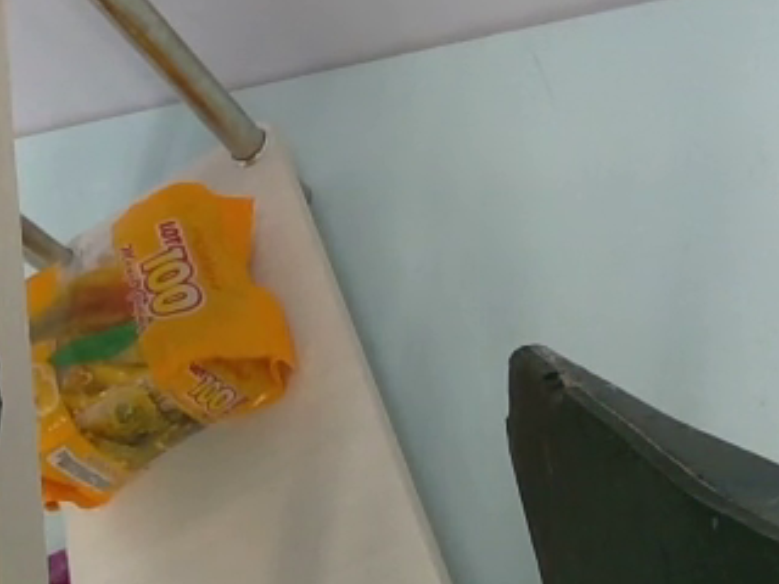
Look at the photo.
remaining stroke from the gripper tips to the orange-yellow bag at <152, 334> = 20cm
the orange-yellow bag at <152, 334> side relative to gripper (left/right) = Left
